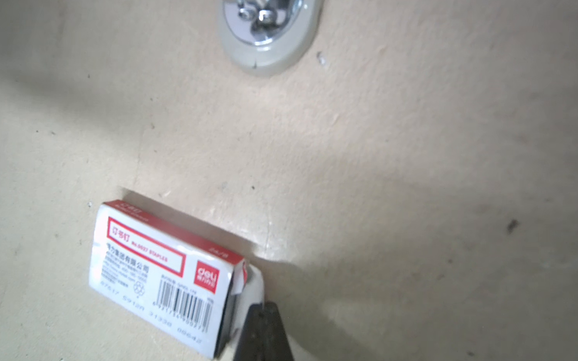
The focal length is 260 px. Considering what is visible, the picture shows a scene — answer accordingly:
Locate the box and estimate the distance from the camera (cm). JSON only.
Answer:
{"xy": [164, 278], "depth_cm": 10.0}

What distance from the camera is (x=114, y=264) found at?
0.347 feet

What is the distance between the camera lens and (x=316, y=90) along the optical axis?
0.306 ft

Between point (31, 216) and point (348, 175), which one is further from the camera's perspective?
point (31, 216)

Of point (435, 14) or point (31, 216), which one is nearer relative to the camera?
point (435, 14)

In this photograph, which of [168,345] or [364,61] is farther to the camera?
[168,345]

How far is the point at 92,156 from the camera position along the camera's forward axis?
4.74 inches

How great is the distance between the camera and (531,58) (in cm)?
8.0

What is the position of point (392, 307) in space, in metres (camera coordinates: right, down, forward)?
(0.035, 0.041, 0.094)

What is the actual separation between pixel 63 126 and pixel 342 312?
0.513 ft

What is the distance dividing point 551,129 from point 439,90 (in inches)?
1.17

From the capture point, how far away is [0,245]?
145 millimetres

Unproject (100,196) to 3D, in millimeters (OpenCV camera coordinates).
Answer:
(-94, 8, 121)

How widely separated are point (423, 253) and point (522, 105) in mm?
49

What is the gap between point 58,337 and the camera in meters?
0.138

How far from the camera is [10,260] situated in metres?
0.143

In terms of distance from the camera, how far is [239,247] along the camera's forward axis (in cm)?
10.6

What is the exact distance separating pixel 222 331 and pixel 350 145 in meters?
0.079
